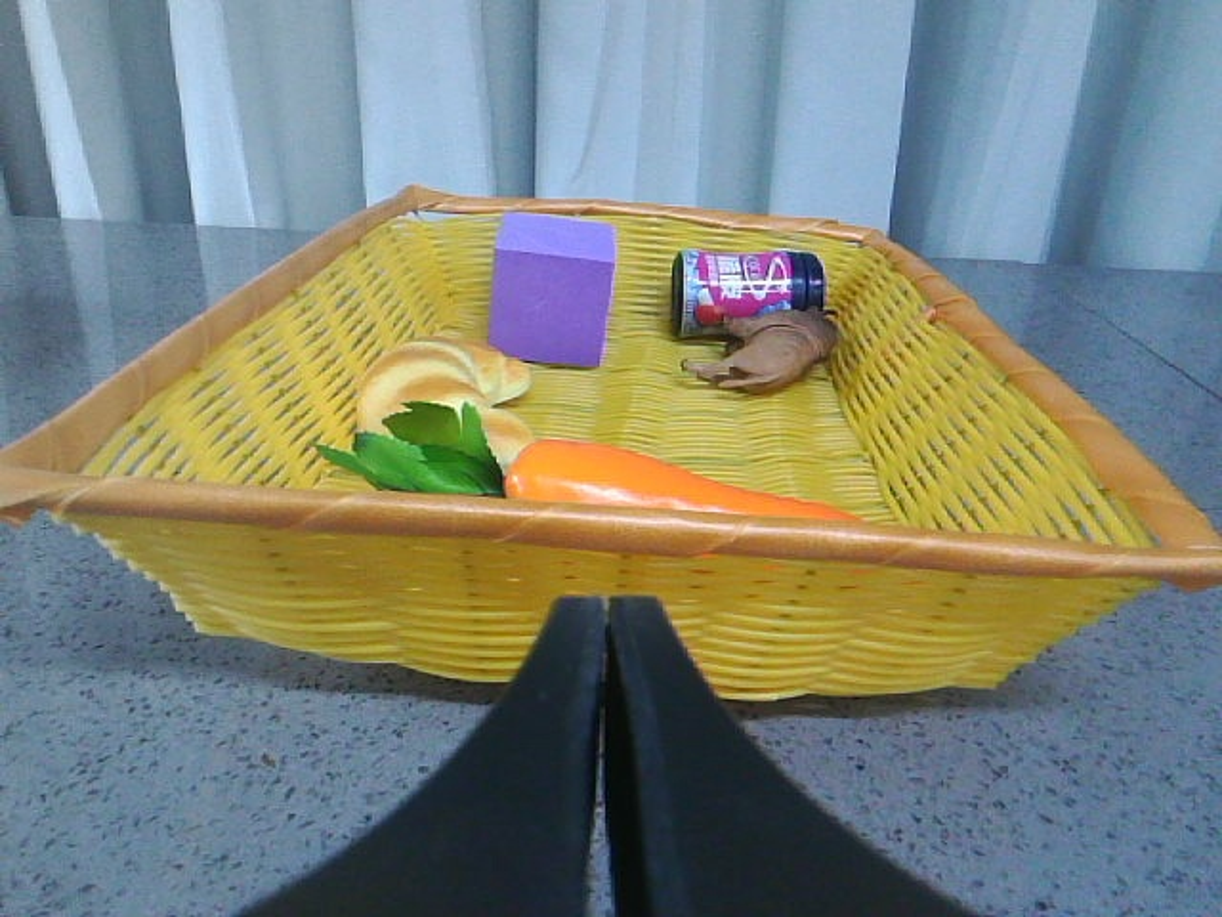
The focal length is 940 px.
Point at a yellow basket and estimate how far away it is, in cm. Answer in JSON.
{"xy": [1016, 516], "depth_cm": 29.1}
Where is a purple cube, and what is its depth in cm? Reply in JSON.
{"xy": [554, 268], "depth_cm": 45.6}
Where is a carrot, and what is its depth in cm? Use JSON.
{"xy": [554, 469], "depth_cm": 29.8}
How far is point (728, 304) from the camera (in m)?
0.50
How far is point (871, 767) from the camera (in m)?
0.26
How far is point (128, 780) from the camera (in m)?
0.24
